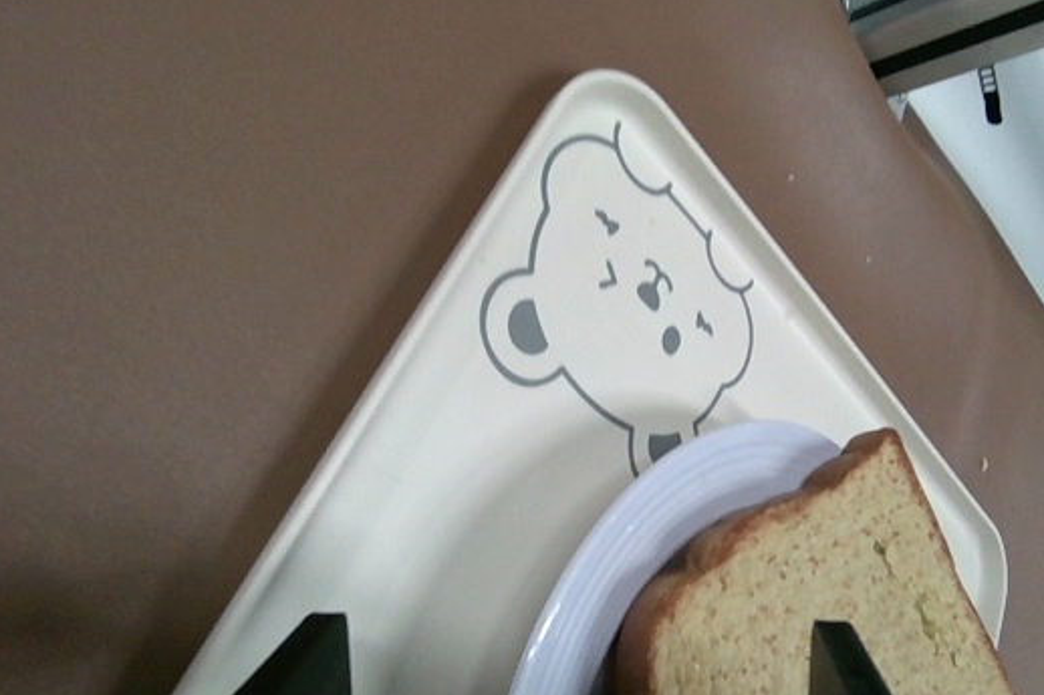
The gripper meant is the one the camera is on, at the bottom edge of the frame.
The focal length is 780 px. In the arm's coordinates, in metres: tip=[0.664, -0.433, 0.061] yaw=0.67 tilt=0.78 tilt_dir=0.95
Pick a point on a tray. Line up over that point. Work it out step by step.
Tray: at (613, 317)
Spot straight below the gripper: (431, 619)
Gap right in the picture ≈ 0.066 m
Gap up in the picture ≈ 0.089 m
Picture right, in the arm's axes = (cos(yaw), sin(yaw)) = (cos(0.67), sin(0.67)) = (0.784, 0.621)
Picture up, in the arm's axes = (-sin(yaw), cos(yaw)) = (-0.621, 0.784)
Move = gap right × picture right + gap up × picture up = 0.066 × (0.784, 0.621) + 0.089 × (-0.621, 0.784) = (-0.004, 0.111) m
New position = tip + move = (0.664, -0.433) + (-0.004, 0.111) = (0.660, -0.322) m
Distance to move = √((-0.004)² + 0.111²) = 0.111 m
Lined up before moving (within 0.02 m)? 0.111 ≥ 0.02, so no
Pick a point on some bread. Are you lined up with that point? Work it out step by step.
Bread: at (851, 548)
Spot straight below the gripper: (431, 619)
Gap right in the picture ≈ 0.115 m
Gap up in the picture ≈ 0.013 m
Picture right, in the arm's axes = (cos(yaw), sin(yaw)) = (cos(0.67), sin(0.67)) = (0.784, 0.621)
Picture up, in the arm's axes = (-sin(yaw), cos(yaw)) = (-0.621, 0.784)
Move = gap right × picture right + gap up × picture up = 0.115 × (0.784, 0.621) + 0.013 × (-0.621, 0.784) = (0.082, 0.082) m
New position = tip + move = (0.664, -0.433) + (0.082, 0.082) = (0.746, -0.351) m
Distance to move = √(0.082² + 0.082²) = 0.116 m
Lined up (within 0.02 m)? 0.116 ≥ 0.02, so no
